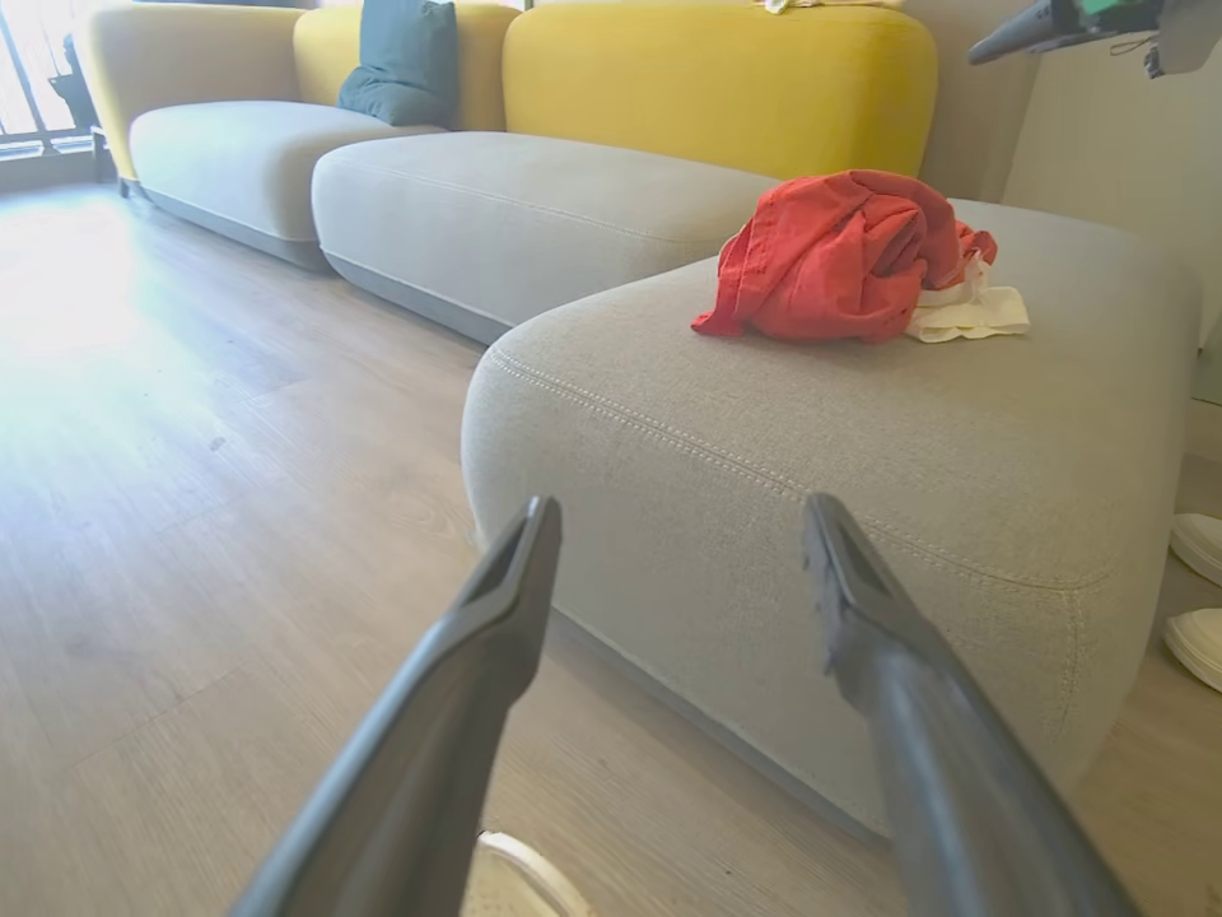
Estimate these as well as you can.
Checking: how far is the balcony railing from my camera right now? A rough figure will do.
235 centimeters
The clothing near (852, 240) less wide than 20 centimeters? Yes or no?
yes
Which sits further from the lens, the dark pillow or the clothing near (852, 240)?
the dark pillow
